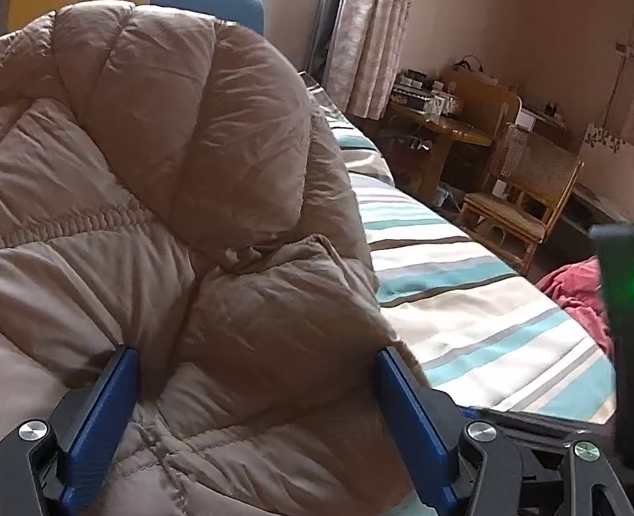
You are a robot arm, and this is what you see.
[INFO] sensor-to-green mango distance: Not found
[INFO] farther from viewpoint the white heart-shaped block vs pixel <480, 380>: Not in the image
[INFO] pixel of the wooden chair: <526, 189>
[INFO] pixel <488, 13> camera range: 1.85 m
